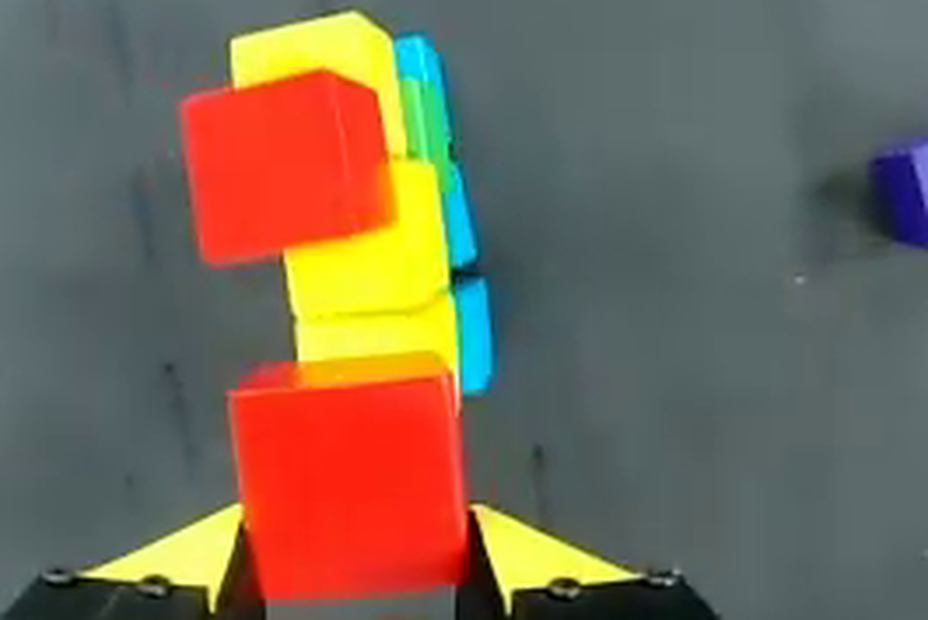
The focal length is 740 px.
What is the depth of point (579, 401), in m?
0.228
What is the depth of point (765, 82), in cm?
20.4
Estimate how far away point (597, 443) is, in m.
0.227
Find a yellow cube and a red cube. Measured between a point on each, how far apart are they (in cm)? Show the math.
Yellow cube: pixel (341, 43), depth ≈ 15.4 cm
Red cube: pixel (348, 446), depth ≈ 9.9 cm
Offset in the image plane ≈ 7.0 cm
Depth offset = 15.4 − 9.9 = 5.5 cm
Total distance = √(offset in the image plane² + depth offset²) = √(7.0² + 5.5²) = 8.9 cm
